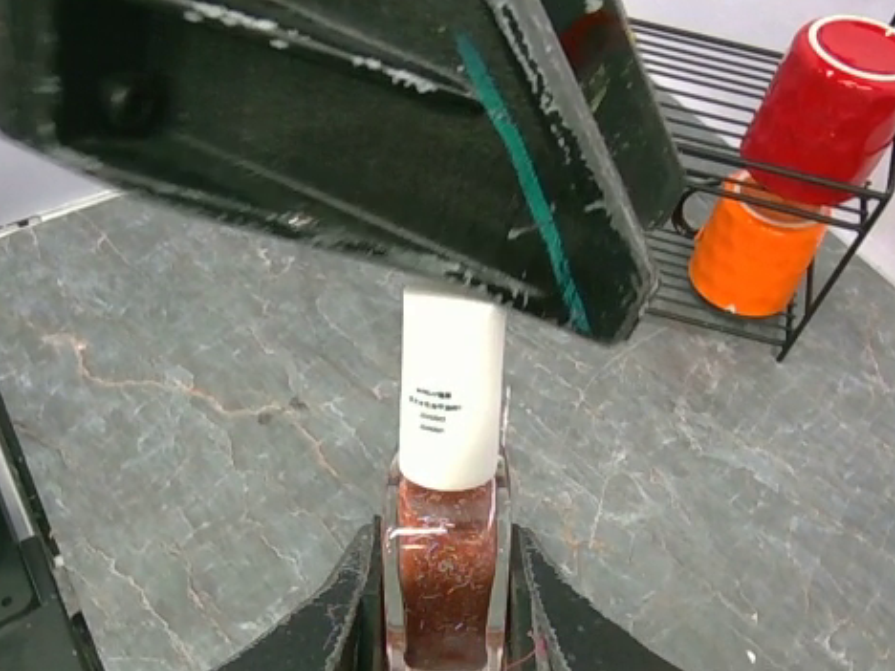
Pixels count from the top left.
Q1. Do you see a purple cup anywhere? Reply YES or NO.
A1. NO

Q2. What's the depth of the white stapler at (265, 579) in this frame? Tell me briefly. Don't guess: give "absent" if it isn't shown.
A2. absent

Q3. Is the white cap's width under 36mm? Reply YES or NO. Don't guess: give "absent" if it isn't shown.
A3. YES

